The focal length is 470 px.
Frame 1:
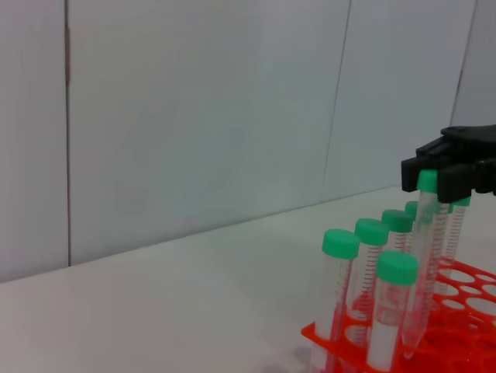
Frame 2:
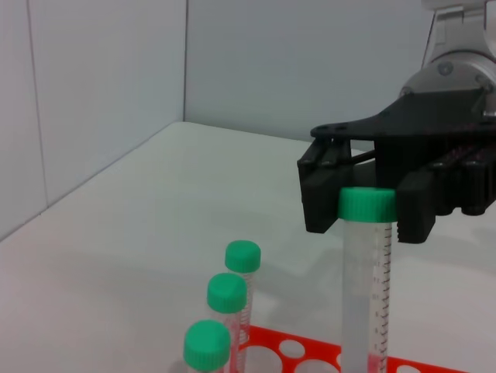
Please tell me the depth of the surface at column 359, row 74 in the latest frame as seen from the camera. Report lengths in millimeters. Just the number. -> 750
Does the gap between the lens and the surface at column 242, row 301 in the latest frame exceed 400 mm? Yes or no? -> No.
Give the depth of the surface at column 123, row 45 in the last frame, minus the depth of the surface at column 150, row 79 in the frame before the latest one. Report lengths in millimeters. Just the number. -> 133
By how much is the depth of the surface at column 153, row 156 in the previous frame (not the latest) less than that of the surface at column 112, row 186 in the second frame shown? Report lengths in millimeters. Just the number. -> 88
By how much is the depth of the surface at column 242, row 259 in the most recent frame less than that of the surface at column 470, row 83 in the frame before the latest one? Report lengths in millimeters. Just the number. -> 635
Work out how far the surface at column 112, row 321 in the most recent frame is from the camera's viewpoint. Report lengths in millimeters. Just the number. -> 380
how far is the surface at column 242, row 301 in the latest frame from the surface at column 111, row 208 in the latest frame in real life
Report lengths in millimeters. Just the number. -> 334
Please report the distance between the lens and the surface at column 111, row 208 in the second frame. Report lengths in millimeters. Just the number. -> 540
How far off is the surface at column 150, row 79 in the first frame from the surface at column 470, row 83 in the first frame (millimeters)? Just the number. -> 687
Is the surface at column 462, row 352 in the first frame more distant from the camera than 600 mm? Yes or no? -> No.
